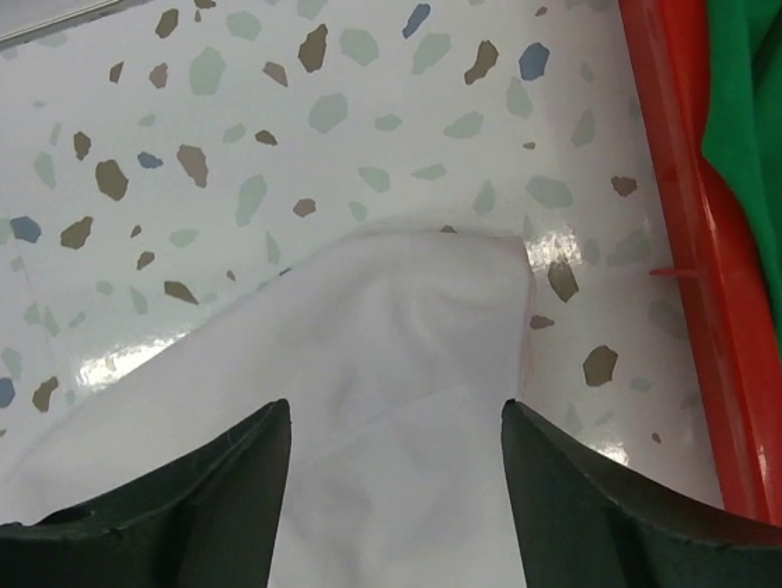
For the fingertips to be even with the green t-shirt at (767, 141), the arm must advance 9.3 centimetres.
To grasp the green t-shirt at (767, 141), the jaws have to slide right.
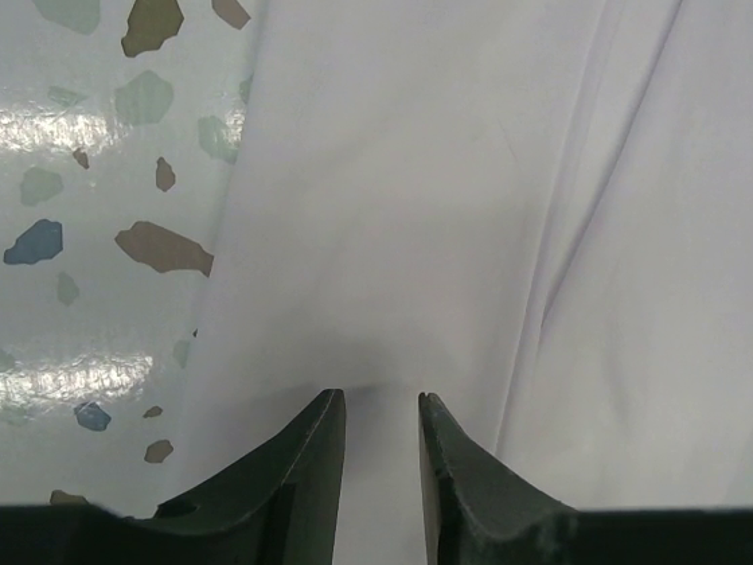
For the fingertips to be even with the off-white t-shirt at (441, 191), the arm must advance 6.0 centimetres.
To grasp the off-white t-shirt at (441, 191), the jaws have to slide right.
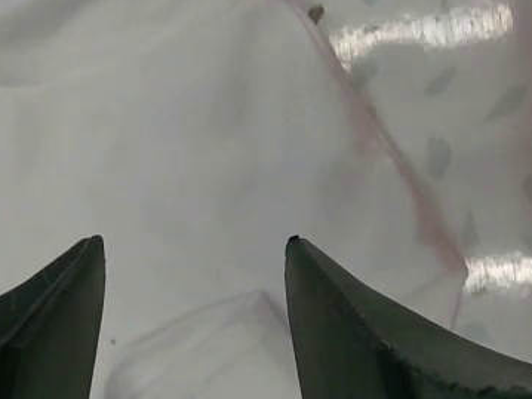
For the fingertips to be even with the white fabric at (83, 114), the arm must advance 12.3 centimetres.
To grasp the white fabric at (83, 114), the jaws have to slide left.
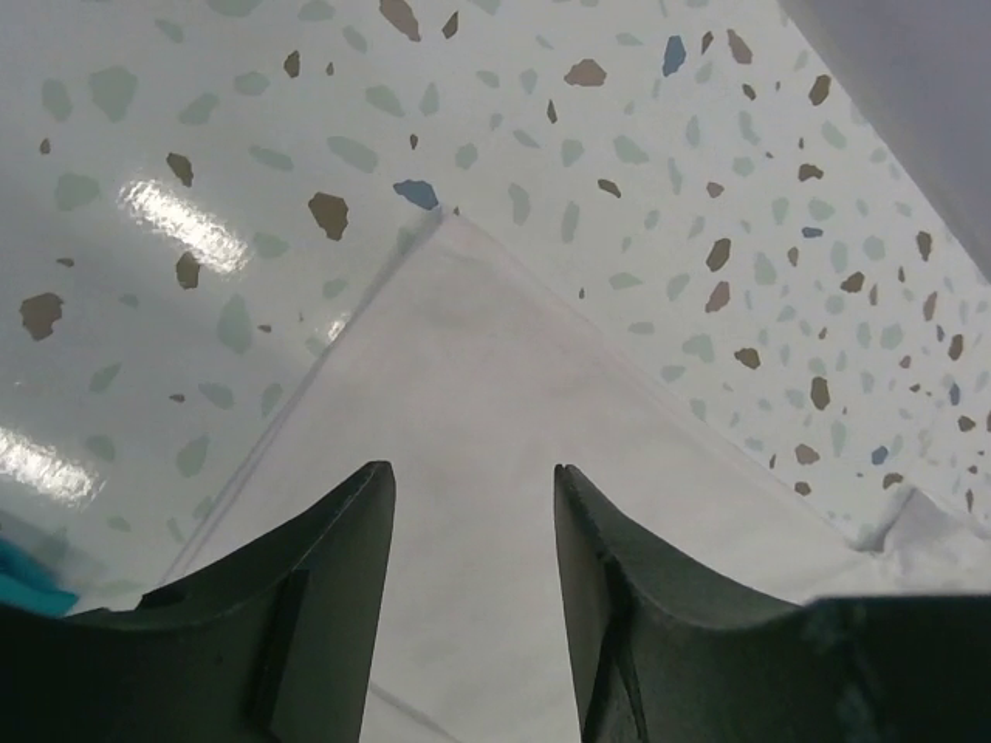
For the fingertips to be even with the cloth at (465, 356), the arm must advance 10.9 centimetres.
